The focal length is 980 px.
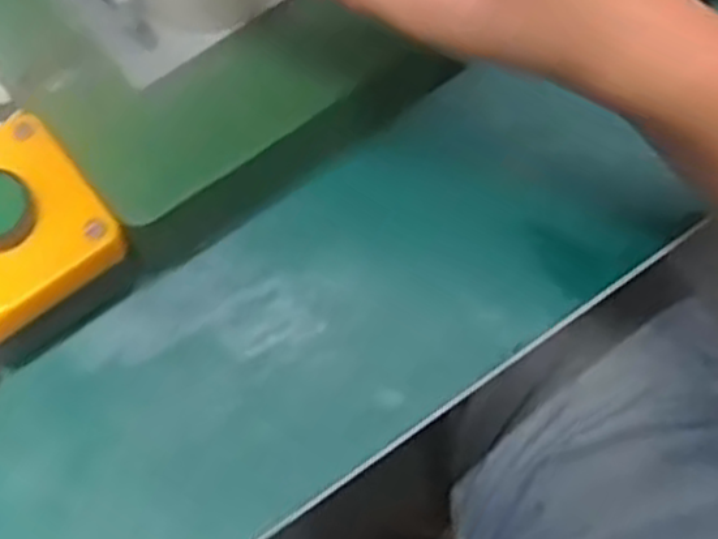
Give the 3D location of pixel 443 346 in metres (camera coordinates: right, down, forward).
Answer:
(0.033, 0.031, 0.418)

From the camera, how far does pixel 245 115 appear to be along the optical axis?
14.87 inches

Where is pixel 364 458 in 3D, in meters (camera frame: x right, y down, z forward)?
(0.001, 0.075, 0.402)

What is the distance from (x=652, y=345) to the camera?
0.585 meters

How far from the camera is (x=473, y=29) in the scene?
1.003ft

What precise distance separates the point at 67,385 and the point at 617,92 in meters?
0.232

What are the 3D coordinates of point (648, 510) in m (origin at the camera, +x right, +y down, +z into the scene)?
(0.143, 0.120, 0.536)

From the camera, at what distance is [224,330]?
403 millimetres

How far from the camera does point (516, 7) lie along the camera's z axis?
0.981ft

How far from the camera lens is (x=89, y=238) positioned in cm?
35.0

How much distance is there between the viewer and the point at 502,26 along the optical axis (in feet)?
1.001

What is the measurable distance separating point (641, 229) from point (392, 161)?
4.31 inches

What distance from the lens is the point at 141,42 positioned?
0.363 m

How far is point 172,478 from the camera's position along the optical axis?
0.387 m

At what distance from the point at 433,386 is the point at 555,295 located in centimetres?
6.7

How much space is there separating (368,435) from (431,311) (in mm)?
59

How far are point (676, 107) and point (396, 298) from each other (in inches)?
5.42
